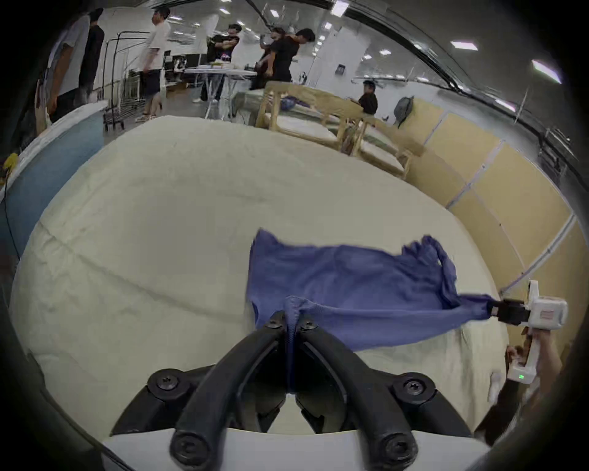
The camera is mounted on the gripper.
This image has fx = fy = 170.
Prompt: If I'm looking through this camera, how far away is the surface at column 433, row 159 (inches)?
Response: approximately 60.8 in

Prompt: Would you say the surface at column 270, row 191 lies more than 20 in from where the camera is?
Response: no

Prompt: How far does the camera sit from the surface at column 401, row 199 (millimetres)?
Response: approximately 619 mm

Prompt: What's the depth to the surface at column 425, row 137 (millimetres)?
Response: approximately 1680 mm

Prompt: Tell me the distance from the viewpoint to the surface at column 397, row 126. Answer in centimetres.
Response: approximately 227.0 cm

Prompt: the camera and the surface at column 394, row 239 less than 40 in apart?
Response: yes

